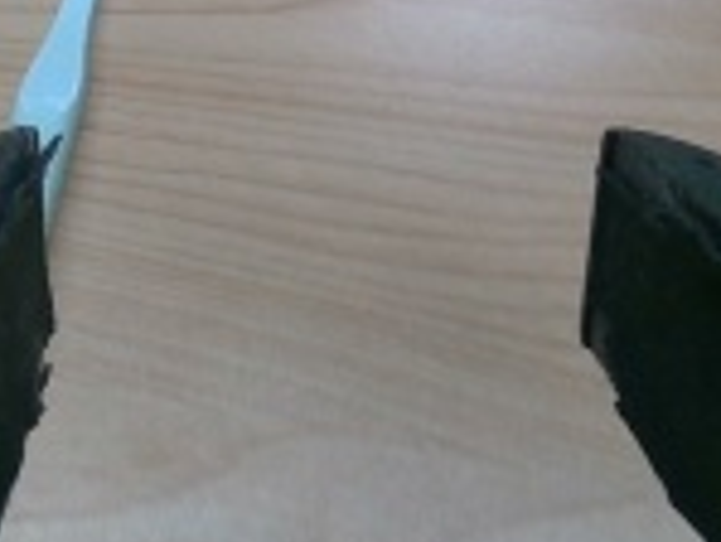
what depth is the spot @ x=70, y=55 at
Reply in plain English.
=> Looks like 197 mm.
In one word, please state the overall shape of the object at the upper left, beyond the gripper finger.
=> Elongated
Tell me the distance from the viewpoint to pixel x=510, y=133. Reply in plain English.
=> Pixel x=510, y=133 sits about 203 mm away.
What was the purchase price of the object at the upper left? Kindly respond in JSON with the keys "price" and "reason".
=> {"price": null, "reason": "The purchase price cannot be determined from the photo."}
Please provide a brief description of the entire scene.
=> The photo shows a light brown surface with a wood-grain pattern, framed on the left and right by two dark gripper fingers. A smooth, light blue object lies at the upper left, partly hidden by the left finger. The area between the fingers is otherwise empty.
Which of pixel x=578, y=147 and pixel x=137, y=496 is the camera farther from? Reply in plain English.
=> Pixel x=578, y=147 is the more distant one.
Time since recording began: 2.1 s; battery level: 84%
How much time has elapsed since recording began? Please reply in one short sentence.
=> The elapsed time since recording began is 2.1 s.
